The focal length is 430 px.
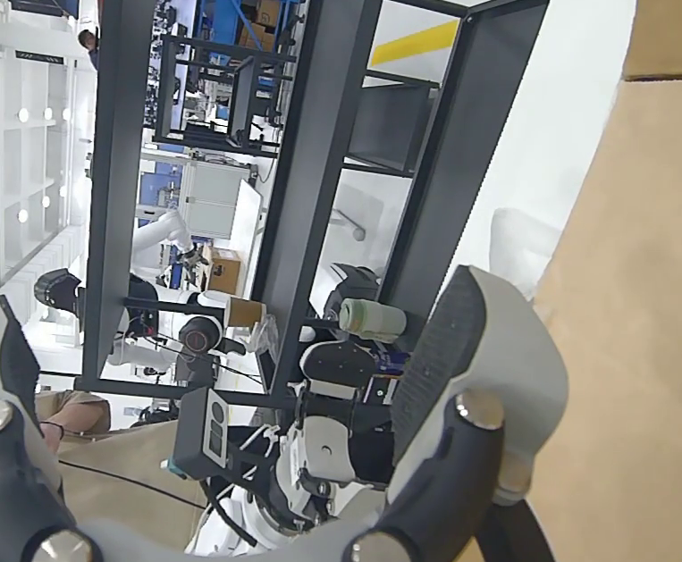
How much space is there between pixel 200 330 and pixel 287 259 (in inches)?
28.19

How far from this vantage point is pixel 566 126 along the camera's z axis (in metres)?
0.440

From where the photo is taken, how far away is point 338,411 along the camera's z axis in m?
0.376

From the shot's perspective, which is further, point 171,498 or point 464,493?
point 171,498

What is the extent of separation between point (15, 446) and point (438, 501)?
68 millimetres

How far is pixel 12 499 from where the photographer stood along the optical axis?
58 millimetres

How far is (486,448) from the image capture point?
77 millimetres

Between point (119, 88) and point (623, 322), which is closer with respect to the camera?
point (623, 322)

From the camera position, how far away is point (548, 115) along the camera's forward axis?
18.11 inches

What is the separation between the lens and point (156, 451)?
83.4 centimetres

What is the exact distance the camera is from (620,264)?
0.200 m

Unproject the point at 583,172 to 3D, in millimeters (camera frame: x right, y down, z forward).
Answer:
(213, -95, 419)

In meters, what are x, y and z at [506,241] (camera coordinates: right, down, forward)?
(0.173, -0.041, 0.500)

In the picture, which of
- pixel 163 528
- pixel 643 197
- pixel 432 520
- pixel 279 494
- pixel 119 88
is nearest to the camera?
pixel 432 520

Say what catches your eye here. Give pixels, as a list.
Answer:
- black rack (310, 138)

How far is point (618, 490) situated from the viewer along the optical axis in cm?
19.9

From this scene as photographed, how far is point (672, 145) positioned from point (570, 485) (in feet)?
0.493

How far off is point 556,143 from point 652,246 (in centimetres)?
30.1
